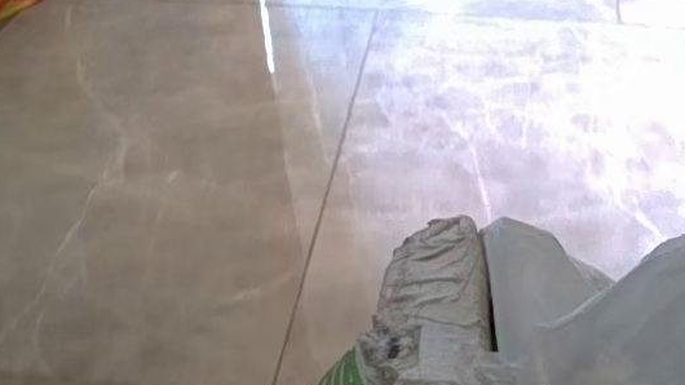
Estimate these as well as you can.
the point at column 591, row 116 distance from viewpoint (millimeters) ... 1238
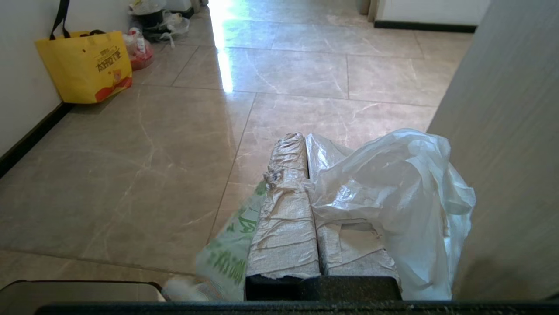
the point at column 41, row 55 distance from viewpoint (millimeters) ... 1058
